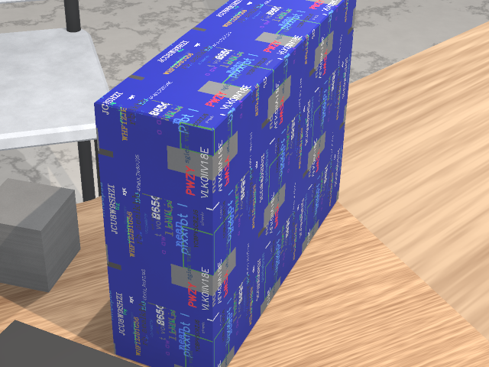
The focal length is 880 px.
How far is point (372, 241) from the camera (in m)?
0.59
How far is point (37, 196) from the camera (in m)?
0.54
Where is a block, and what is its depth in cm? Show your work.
Position in the image: (37, 233)
Edges: (40, 183), (40, 290)
Apparent size = 290 − 183 = 107 px
Real size ≈ 6.7 cm
Distance from the camera = focal length × real size ÷ apparent size = 880 × 6.7 ÷ 107 = 55.1 cm
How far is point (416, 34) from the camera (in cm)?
292.6
